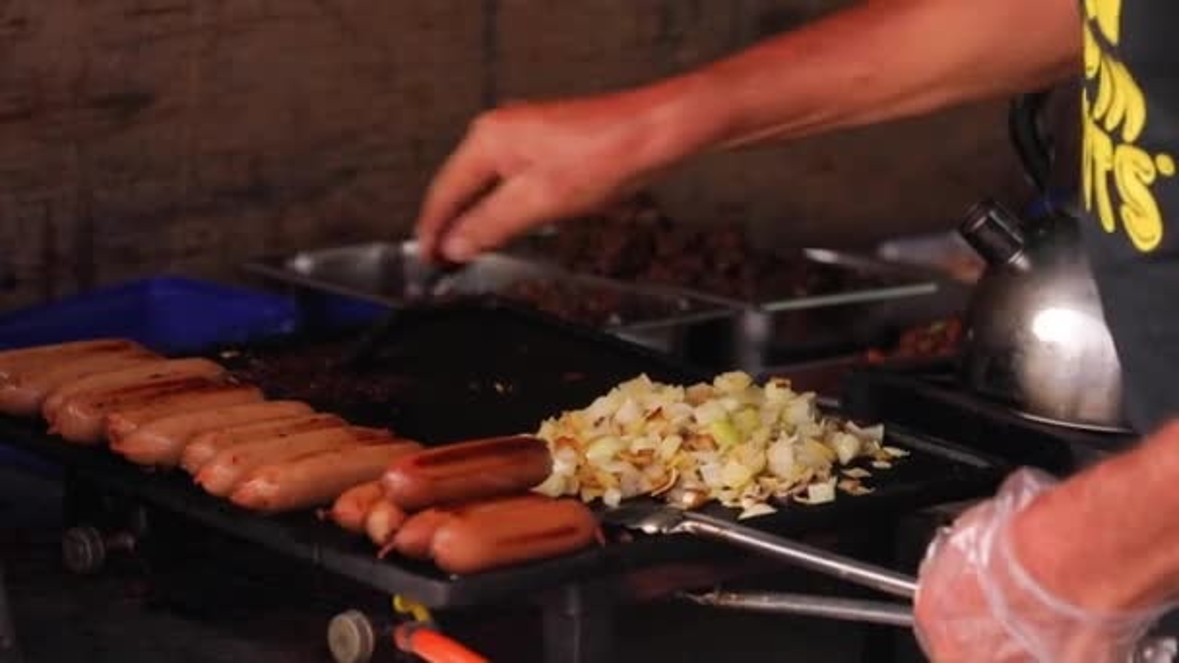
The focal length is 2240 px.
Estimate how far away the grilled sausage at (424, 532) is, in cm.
245.1
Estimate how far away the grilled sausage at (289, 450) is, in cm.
273.2
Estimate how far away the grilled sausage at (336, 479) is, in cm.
264.5
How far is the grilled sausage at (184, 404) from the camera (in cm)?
294.6
